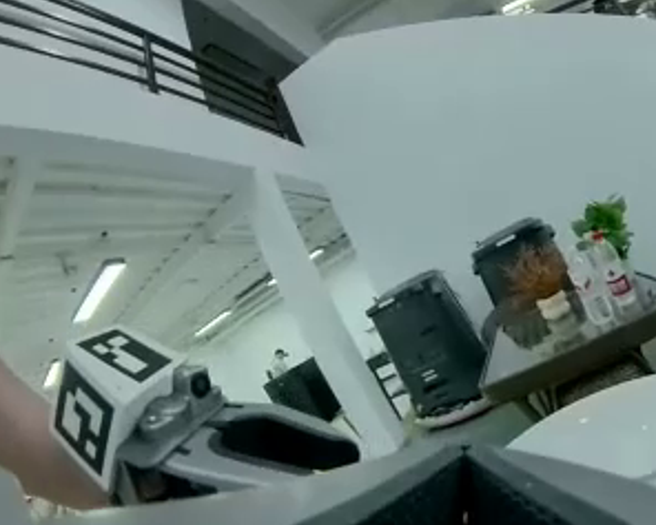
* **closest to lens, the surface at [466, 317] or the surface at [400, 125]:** the surface at [466, 317]
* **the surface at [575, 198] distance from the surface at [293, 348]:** 4.67 meters
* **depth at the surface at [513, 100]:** 2.42 meters
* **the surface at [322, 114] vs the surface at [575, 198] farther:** the surface at [322, 114]
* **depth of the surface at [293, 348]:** 5.59 meters
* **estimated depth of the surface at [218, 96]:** 3.23 meters
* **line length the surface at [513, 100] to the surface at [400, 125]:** 1.05 meters
